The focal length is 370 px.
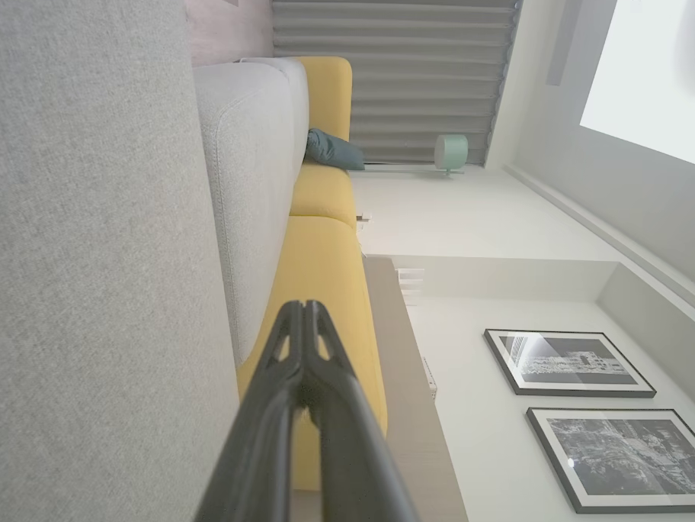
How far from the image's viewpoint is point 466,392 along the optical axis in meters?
1.645

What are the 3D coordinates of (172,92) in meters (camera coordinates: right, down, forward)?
(-0.141, -0.136, 0.290)

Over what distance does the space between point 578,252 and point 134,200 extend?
2.563 meters

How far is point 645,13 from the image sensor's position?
2.536m

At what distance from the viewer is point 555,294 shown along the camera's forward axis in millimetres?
2338

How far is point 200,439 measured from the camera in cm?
33.6

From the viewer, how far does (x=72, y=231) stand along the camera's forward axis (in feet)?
0.543

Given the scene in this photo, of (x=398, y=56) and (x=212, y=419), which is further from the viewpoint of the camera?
(x=398, y=56)

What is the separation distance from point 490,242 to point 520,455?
1300 millimetres

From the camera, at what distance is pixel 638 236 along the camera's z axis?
2391 millimetres

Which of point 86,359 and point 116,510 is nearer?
point 86,359

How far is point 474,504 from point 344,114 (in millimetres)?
2387

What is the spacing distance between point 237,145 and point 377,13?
3.231 m

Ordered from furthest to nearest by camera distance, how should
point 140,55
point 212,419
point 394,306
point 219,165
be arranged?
1. point 394,306
2. point 219,165
3. point 212,419
4. point 140,55

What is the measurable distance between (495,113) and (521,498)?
10.918 ft

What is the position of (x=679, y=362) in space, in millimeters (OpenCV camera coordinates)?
(1511, 463, 1805)

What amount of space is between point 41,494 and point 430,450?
43.21 inches

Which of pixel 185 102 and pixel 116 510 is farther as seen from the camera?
pixel 185 102

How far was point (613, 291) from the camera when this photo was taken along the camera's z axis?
224.6cm

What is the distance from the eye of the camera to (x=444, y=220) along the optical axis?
2650mm

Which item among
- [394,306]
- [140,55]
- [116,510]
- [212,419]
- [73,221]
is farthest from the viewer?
[394,306]

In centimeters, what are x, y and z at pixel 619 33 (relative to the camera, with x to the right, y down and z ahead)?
(181.6, -151.7, 269.4)

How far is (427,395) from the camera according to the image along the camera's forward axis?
1.258 meters
